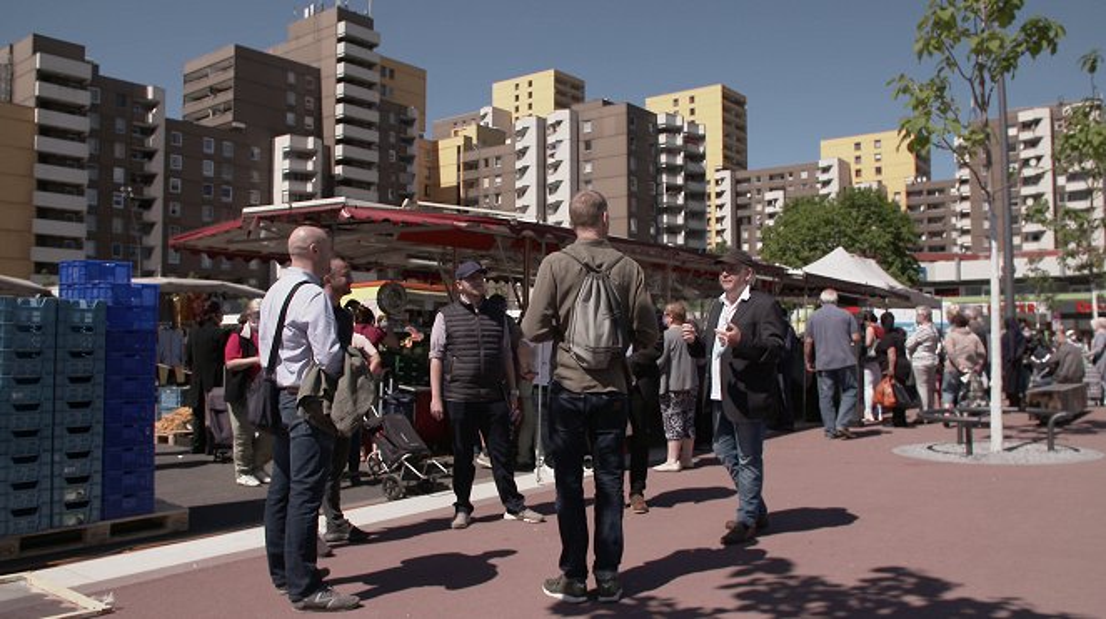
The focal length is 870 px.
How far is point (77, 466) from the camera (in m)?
6.012
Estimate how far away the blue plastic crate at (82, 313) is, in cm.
612.1
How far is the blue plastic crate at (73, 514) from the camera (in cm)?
600.4
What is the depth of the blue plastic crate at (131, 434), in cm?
630.9
